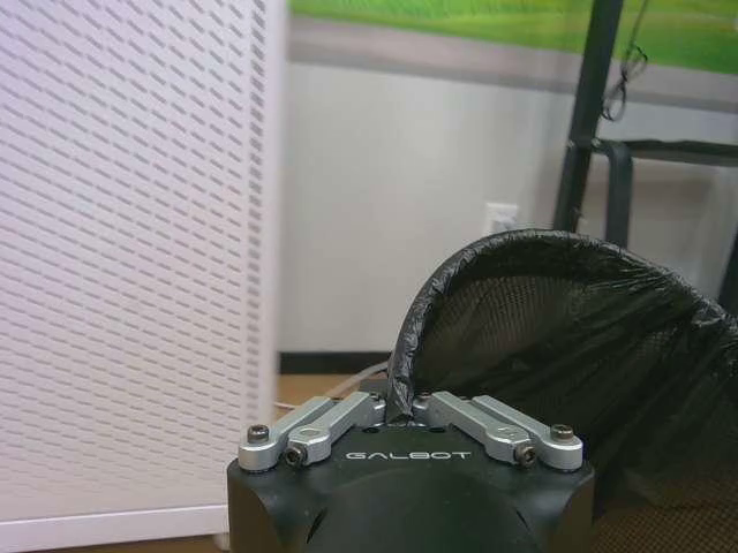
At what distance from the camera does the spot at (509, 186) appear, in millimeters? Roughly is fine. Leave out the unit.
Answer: 1062
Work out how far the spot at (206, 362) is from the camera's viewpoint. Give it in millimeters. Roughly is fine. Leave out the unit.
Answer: 492
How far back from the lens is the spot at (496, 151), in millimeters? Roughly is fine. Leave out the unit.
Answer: 1033
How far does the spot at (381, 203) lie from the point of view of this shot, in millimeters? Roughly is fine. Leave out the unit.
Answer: 1019
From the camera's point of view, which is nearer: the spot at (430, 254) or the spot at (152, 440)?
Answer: spot at (152, 440)
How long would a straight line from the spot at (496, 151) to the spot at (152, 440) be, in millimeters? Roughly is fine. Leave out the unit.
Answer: 888
